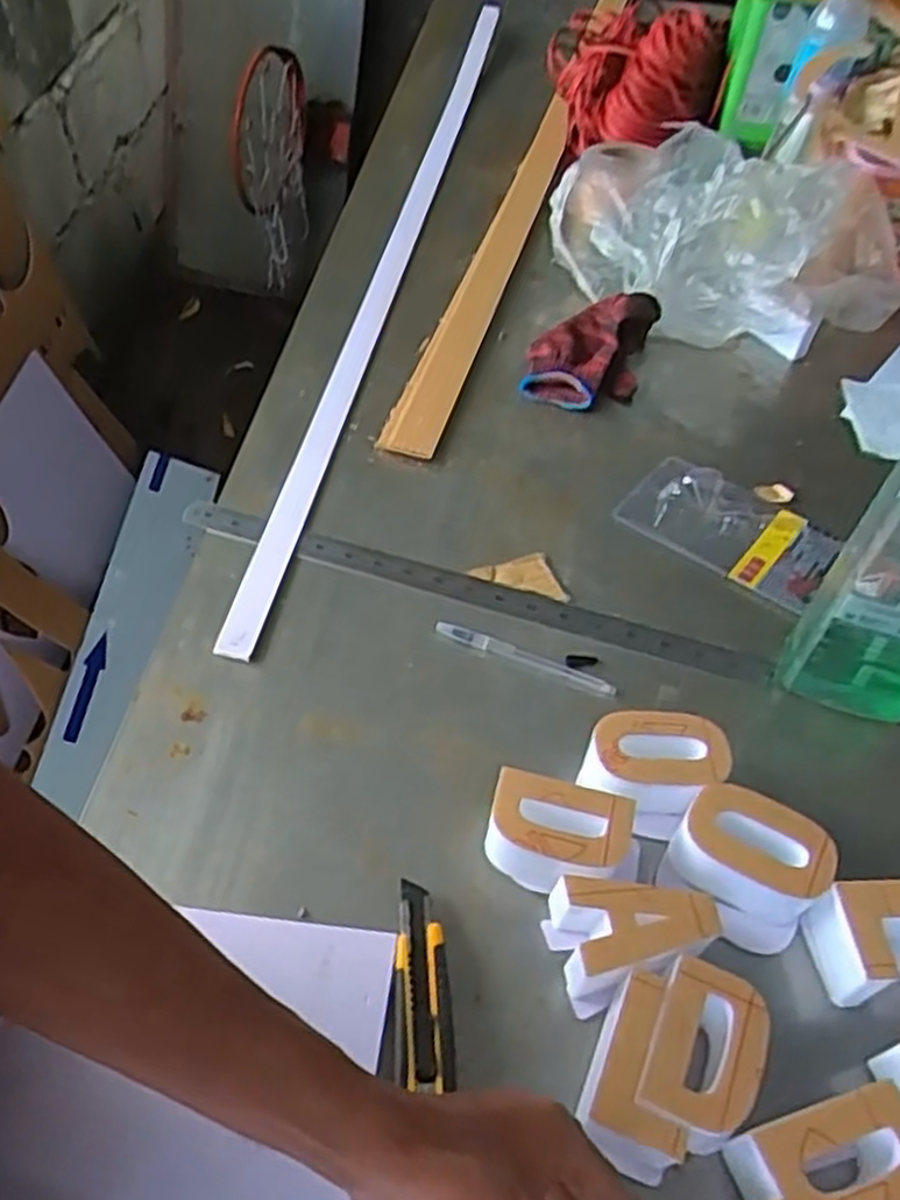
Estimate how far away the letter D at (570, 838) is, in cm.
54.8
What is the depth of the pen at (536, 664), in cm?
65.9
